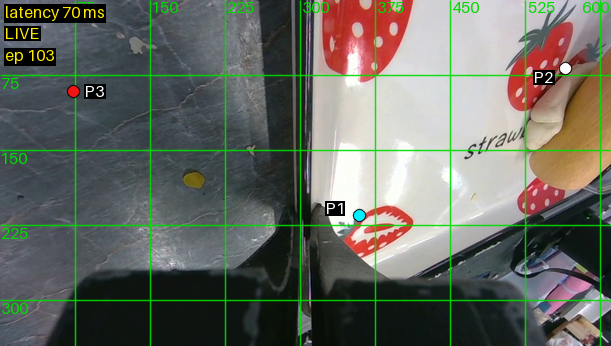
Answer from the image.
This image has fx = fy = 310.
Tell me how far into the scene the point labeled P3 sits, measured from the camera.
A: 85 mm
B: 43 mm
A
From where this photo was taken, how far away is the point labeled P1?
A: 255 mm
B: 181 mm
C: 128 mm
B
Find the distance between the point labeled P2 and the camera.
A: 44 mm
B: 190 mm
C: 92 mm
B
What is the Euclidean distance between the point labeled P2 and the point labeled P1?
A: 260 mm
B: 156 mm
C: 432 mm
B
